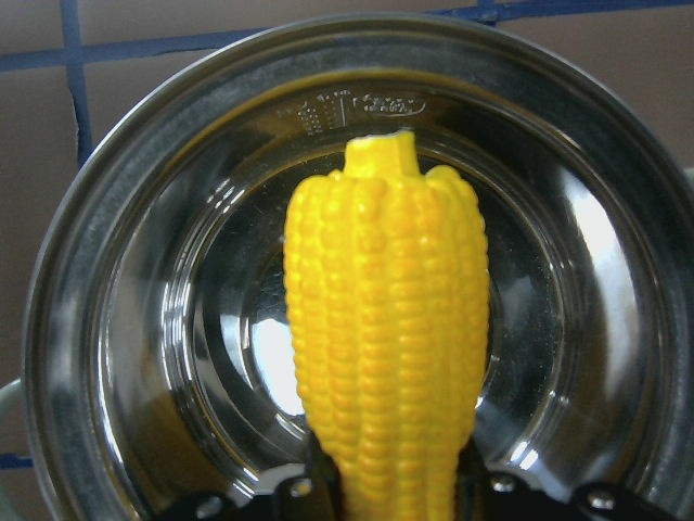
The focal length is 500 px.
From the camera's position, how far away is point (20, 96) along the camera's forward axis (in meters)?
0.296

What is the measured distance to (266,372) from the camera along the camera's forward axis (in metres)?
0.268

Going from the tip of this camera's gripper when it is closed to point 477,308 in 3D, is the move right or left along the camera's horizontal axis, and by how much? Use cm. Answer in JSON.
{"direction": "right", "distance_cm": 2.2}

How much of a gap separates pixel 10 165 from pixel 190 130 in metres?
0.190

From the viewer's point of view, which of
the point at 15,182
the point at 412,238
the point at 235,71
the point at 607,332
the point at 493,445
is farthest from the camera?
the point at 15,182

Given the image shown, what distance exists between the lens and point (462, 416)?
134 mm

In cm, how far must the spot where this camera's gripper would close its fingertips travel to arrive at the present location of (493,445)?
10.9

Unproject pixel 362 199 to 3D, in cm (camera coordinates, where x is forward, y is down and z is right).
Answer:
(12.4, -1.6, 0.4)

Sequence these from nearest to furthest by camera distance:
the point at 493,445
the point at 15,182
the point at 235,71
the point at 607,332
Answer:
1. the point at 235,71
2. the point at 607,332
3. the point at 493,445
4. the point at 15,182

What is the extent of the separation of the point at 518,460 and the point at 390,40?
7.59 inches

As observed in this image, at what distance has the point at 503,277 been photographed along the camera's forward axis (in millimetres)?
257

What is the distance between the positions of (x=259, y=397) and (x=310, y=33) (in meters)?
0.178

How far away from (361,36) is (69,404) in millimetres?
162

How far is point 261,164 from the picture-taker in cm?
22.0

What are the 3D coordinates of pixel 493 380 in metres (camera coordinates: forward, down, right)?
(0.264, 0.062, 0.076)

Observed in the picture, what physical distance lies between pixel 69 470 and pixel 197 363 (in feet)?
0.256

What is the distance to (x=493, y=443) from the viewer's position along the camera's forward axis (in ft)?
0.810

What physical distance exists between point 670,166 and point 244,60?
150 millimetres

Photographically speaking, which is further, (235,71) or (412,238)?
(235,71)

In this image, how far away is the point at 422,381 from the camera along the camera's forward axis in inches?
4.94

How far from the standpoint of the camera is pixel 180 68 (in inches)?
11.60

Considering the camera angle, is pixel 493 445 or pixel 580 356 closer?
pixel 580 356

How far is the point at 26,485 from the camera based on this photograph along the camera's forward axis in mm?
308

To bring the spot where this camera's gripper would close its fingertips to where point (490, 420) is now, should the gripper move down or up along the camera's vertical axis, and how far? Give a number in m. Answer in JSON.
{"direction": "down", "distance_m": 0.022}

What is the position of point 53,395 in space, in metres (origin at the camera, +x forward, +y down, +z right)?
(0.172, 0.046, -0.101)

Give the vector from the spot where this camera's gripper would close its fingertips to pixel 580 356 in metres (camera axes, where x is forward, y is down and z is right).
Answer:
(0.065, -0.016, 0.092)
